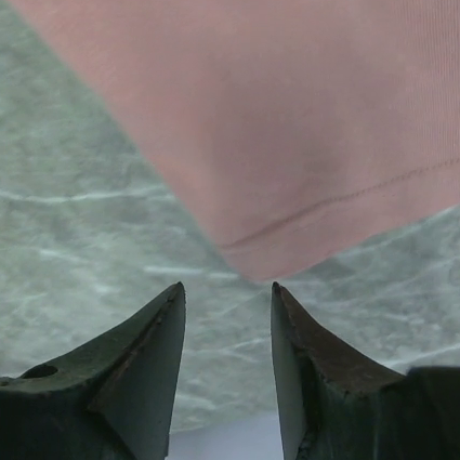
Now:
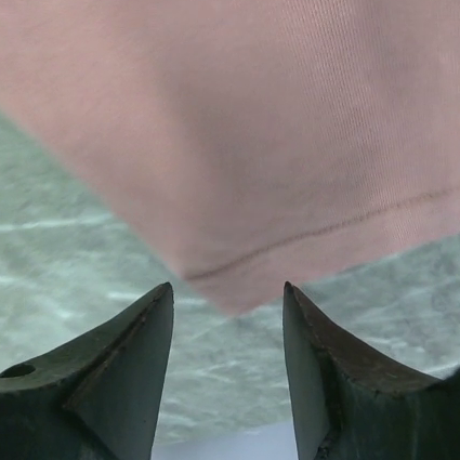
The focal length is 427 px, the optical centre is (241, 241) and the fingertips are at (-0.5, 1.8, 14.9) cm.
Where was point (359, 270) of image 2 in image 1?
[383, 242]
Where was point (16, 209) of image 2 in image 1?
[69, 181]
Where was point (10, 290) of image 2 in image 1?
[53, 264]
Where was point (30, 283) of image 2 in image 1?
[74, 256]
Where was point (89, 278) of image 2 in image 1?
[129, 252]
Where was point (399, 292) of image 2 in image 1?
[419, 266]
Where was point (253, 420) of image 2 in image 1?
[271, 403]
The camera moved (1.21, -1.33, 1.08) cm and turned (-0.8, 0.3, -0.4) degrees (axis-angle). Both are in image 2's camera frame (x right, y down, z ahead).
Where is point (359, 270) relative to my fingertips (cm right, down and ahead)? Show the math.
Match in image 1: (383, 242)
Lens distortion: small
With the camera's turn undone = (383, 242) rotated by (0.8, -0.3, 0.4) degrees = (381, 237)
Parallax in y = 237 - 270 = -33 px
Pixels from centre = 237 - 241 = -4 px
Depth = (focal length * move down - pixels from centre * move ahead) / parallax = (427 * (-1.33) - (-4) * 1.08) / (-33) = (-567.91 - (-4.32)) / (-33) = -563.59 / (-33) = 17.1 cm
Right of the camera = (x - centre x) * depth / focal length = (359 - 241) * 17.1 / 427 = 4.7 cm
Down from the camera = (y - centre y) * depth / focal length = (270 - 241) * 17.1 / 427 = 1.2 cm
From the fingertips = (right, down, depth) - fingertips = (4.7, 1.2, 17.1) - (-0.5, 1.8, 14.9) = (5.2, -0.6, 2.2) cm
Between the fingers? no
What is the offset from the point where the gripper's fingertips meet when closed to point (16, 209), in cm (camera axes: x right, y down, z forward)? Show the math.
Match in image 1: (69, 181)
Lens distortion: small
With the camera's turn undone = (69, 181) rotated by (0.8, -0.3, 0.4) degrees = (66, 174)
Parallax in x = 66 - 16 = 50 px
Pixels from centre = 66 - 241 = -175 px
Depth = (focal length * move right - pixels from centre * move ahead) / parallax = (427 * 1.21 - (-175) * 1.08) / 50 = (516.67 - (-189)) / 50 = 705.67 / 50 = 14.1 cm
Right of the camera = (x - centre x) * depth / focal length = (16 - 241) * 14.1 / 427 = -7.4 cm
Down from the camera = (y - centre y) * depth / focal length = (209 - 241) * 14.1 / 427 = -1.1 cm
From the fingertips = (right, down, depth) - fingertips = (-7.4, -1.1, 14.1) - (-0.5, 1.8, 14.9) = (-6.9, -2.9, -0.8) cm
Between the fingers? no
